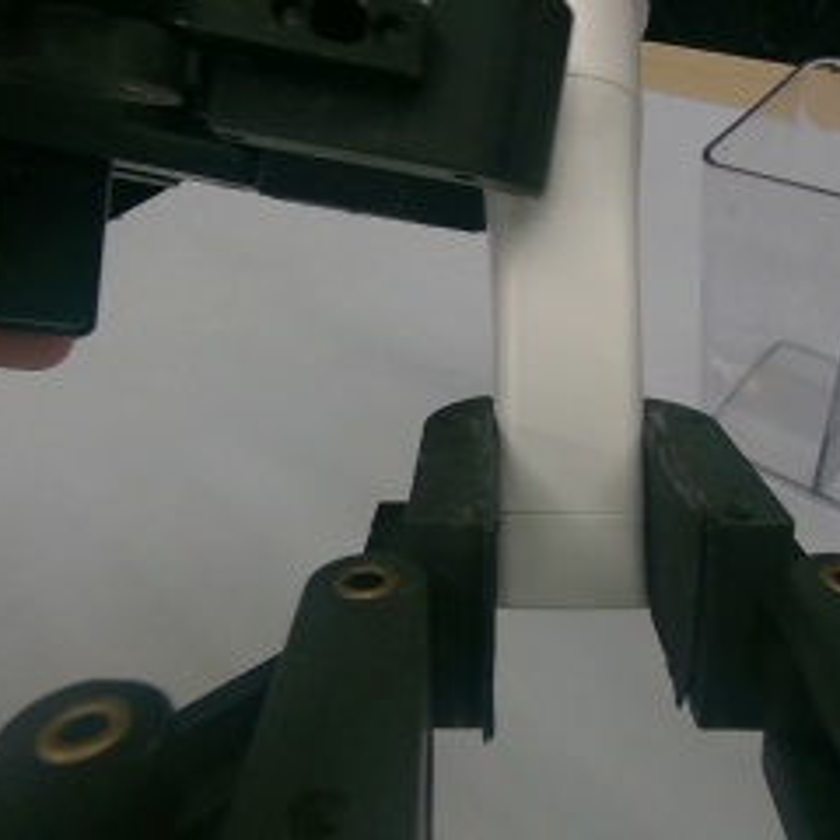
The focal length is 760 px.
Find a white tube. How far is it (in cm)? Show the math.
Position in the image: (565, 281)
Opposite edges: (495, 303), (639, 302)
Size in pixels = sqrt((639 - 495)^2 + (303 - 302)^2) = 144 px
Real size: about 1.7 cm
Depth = focal length * real size / size in pixels = 760 * 1.7 / 144 = 9.0 cm
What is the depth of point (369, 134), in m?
0.083
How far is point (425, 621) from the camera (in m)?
0.062
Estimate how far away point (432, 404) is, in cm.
28.0
